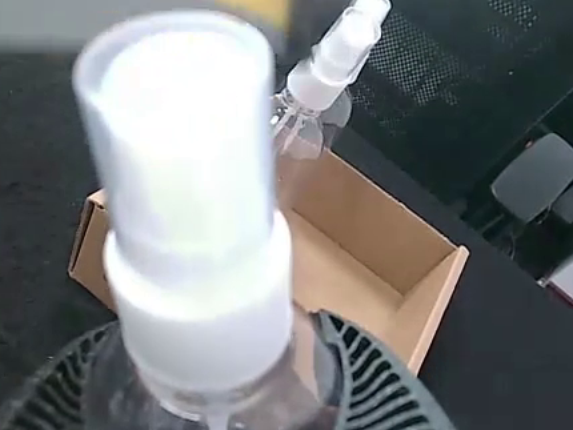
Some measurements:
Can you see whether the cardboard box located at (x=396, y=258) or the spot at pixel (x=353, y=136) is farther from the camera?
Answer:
spot at pixel (x=353, y=136)
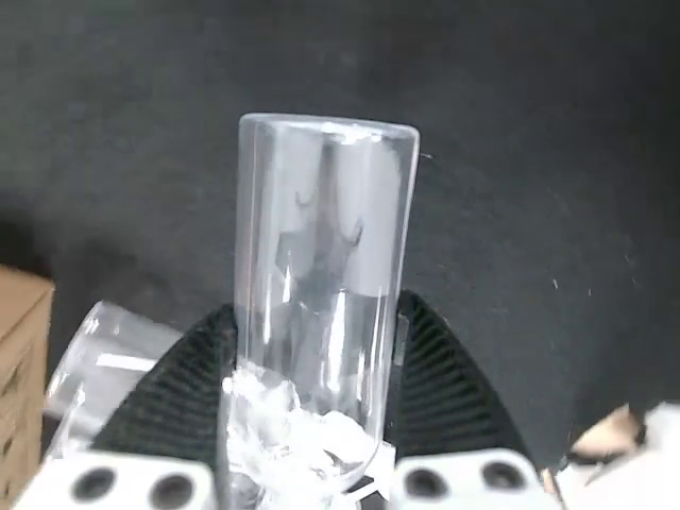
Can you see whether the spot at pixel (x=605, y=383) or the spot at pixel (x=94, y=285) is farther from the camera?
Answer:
spot at pixel (x=605, y=383)
